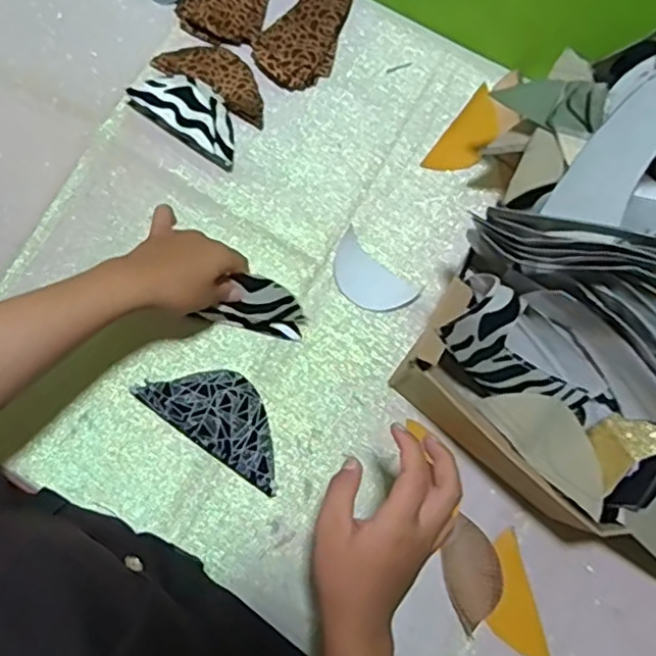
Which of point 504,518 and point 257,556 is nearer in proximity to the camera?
point 257,556

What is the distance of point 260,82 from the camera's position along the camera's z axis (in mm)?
650

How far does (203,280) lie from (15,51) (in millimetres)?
357

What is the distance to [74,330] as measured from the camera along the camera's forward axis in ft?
1.36

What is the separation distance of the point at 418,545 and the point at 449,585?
0.18 meters

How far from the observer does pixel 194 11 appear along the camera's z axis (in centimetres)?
63.5

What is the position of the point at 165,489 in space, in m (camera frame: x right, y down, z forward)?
(-0.149, 0.144, 0.554)

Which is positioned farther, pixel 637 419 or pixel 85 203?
pixel 85 203

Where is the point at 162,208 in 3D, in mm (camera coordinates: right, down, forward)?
(-146, -102, 532)

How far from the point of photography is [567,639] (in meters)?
0.60

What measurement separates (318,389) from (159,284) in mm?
201

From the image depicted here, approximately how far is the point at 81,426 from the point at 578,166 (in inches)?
17.38

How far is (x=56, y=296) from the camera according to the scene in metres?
0.41

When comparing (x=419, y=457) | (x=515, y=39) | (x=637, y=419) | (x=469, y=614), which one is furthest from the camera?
(x=515, y=39)

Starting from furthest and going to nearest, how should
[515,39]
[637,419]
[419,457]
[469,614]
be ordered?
1. [515,39]
2. [469,614]
3. [637,419]
4. [419,457]

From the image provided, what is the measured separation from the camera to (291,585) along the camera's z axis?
1.834 feet

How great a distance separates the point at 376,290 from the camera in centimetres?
62.9

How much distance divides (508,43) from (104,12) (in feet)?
1.32

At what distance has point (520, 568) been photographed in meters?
0.59

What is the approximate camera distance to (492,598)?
580 millimetres

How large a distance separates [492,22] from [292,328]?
338 mm

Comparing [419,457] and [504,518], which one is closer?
[419,457]

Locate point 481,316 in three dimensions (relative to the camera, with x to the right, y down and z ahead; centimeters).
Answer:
(10.0, -0.8, 48.1)
